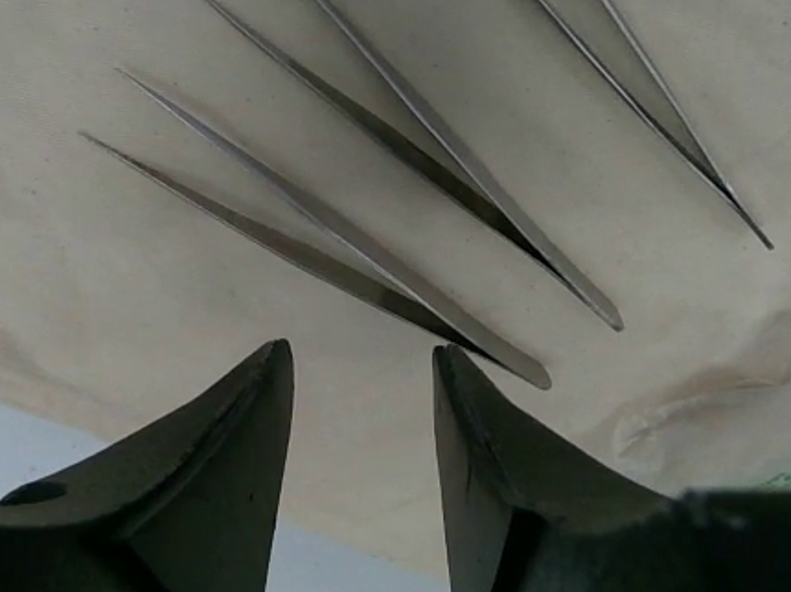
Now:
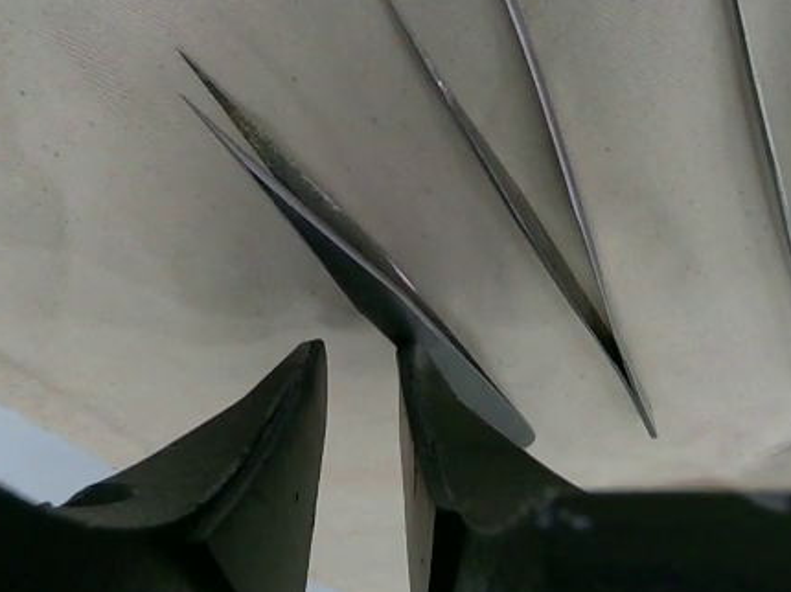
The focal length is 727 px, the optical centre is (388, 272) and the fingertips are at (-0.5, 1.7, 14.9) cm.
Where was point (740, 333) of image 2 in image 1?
[651, 207]
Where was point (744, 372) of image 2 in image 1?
[679, 246]
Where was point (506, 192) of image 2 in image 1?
[369, 129]
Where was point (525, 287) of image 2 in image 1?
[431, 209]
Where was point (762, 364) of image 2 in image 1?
[692, 232]
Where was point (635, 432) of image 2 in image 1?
[608, 335]
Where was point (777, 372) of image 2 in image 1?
[712, 237]
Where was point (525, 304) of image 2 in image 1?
[440, 225]
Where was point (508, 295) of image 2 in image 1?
[422, 219]
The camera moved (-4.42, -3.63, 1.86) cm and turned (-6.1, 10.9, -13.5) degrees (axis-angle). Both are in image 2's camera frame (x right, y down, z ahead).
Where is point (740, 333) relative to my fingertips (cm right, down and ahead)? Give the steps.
Match in image 1: (651, 207)
Lens distortion: small
With the camera's turn undone = (651, 207) rotated by (6.1, -10.9, 13.5) degrees = (522, 179)
Disparity in x = 522 - 740 = -218 px
Pixels from centre = 522 - 388 = 134 px
Depth = (focal length * move right - pixels from centre * move ahead) / disparity = (727 * (-4.42) - 134 * 1.86) / (-218) = (-3213.34 - 249.24) / (-218) = -3462.58 / (-218) = 15.9 cm
Right of the camera = (x - centre x) * depth / focal length = (740 - 388) * 15.9 / 727 = 7.7 cm
Down from the camera = (y - centre y) * depth / focal length = (333 - 272) * 15.9 / 727 = 1.3 cm
Offset = (right, down, depth) - fingertips = (7.7, 1.3, 15.9) - (-0.5, 1.7, 14.9) = (8.2, -0.4, 1.0) cm
Would closing now pinch that exact spot? no
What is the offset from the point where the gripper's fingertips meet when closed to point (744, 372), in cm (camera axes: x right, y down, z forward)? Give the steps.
Match in image 1: (679, 246)
Lens distortion: small
With the camera's turn undone = (679, 246) rotated by (6.1, -10.9, 13.5) degrees = (537, 222)
Disparity in x = 537 - 744 = -207 px
Pixels from centre = 537 - 388 = 149 px
Depth = (focal length * move right - pixels from centre * move ahead) / disparity = (727 * (-4.42) - 149 * 1.86) / (-207) = (-3213.34 - 277.14) / (-207) = -3490.48 / (-207) = 16.9 cm
Right of the camera = (x - centre x) * depth / focal length = (744 - 388) * 16.9 / 727 = 8.3 cm
Down from the camera = (y - centre y) * depth / focal length = (372 - 272) * 16.9 / 727 = 2.3 cm
Offset = (right, down, depth) - fingertips = (8.3, 2.3, 16.9) - (-0.5, 1.7, 14.9) = (8.8, 0.6, 2.0) cm
Would closing now pinch that exact spot? no
